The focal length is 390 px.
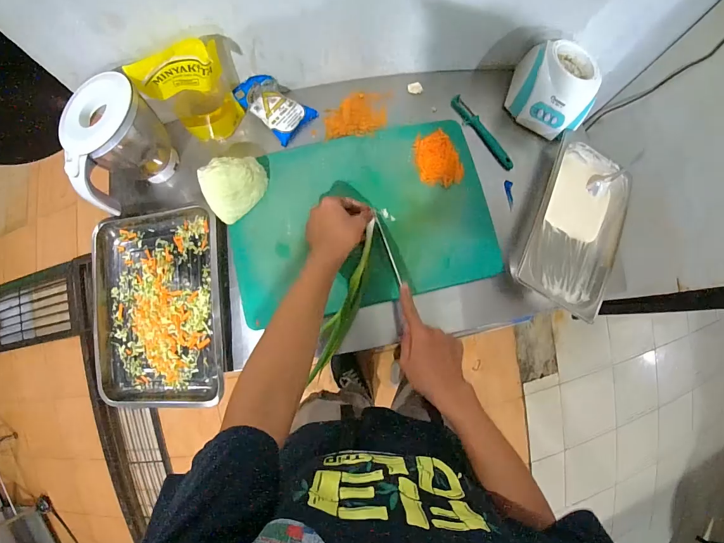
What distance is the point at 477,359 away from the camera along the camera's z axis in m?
1.43

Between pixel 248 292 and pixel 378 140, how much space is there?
13.68 inches

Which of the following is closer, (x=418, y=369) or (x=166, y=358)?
(x=418, y=369)

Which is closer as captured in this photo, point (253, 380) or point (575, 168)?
point (253, 380)

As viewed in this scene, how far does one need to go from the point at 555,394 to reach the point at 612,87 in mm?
1171

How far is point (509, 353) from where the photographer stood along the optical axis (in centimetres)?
139.8

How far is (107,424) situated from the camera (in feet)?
4.22

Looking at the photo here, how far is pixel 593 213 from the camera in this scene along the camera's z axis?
663mm

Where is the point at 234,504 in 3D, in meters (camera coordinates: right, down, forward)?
(-0.100, 0.183, 0.255)

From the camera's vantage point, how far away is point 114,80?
1.407 ft

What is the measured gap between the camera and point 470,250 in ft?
2.15

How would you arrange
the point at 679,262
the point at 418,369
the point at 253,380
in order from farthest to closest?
the point at 679,262
the point at 418,369
the point at 253,380

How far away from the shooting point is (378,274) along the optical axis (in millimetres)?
637

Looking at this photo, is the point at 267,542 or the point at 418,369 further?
the point at 418,369

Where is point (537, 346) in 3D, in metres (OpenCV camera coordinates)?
(0.679, 0.277, 1.373)

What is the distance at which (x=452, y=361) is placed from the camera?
0.52 m

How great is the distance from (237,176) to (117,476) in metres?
1.50

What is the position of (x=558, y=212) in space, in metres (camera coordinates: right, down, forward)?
(0.375, -0.117, 0.671)

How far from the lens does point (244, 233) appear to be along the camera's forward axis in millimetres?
654

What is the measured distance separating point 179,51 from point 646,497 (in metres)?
2.56

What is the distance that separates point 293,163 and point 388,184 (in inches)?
6.66

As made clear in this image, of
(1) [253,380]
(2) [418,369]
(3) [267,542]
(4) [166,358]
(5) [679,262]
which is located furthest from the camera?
(5) [679,262]

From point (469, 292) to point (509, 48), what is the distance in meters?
1.40
